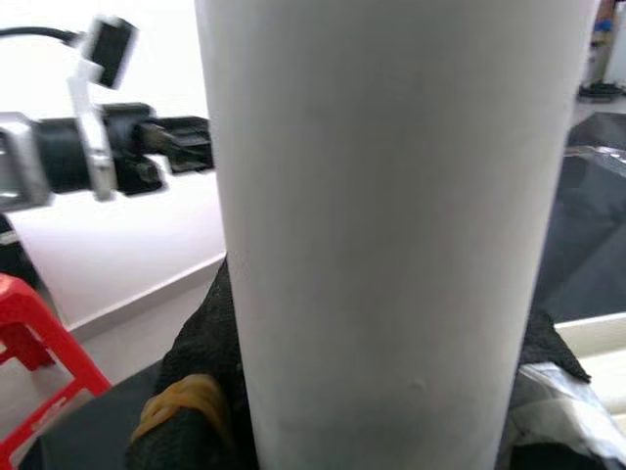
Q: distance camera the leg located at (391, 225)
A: 2 inches.
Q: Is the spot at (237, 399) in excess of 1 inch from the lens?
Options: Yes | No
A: Yes
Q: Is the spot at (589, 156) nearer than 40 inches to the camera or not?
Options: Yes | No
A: Yes
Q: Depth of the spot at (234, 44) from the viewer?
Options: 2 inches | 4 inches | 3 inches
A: 2 inches
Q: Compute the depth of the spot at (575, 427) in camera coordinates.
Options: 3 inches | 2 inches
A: 2 inches
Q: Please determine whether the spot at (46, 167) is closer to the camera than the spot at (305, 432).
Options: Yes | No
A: No
